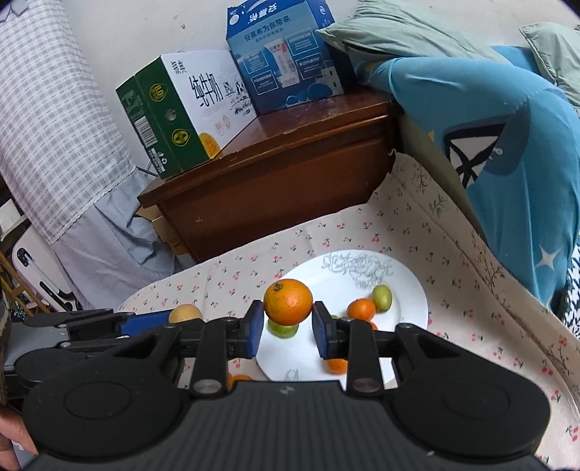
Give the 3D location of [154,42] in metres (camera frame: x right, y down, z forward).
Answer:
(-0.411, -0.628, 0.590)

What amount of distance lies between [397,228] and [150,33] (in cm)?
88.8

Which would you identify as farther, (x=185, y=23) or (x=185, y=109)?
(x=185, y=23)

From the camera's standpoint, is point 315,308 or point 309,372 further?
point 309,372

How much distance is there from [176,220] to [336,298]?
0.353 m

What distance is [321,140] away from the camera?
0.398 meters

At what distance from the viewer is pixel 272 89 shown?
57.1cm

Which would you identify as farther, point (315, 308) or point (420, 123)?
point (420, 123)

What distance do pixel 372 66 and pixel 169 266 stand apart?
73.2 centimetres

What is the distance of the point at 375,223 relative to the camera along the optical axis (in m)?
0.407

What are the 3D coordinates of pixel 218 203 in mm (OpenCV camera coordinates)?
(-123, -73, 476)

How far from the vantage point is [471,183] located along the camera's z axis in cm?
19.9

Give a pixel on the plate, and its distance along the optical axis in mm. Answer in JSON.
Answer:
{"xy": [410, 286], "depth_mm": 283}

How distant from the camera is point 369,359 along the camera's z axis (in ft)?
0.227

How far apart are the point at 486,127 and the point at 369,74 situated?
375 mm

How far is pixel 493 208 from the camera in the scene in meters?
0.175

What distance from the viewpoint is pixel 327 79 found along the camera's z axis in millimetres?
496

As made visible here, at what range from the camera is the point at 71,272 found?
60.3cm

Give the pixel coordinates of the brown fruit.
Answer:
(186,313)
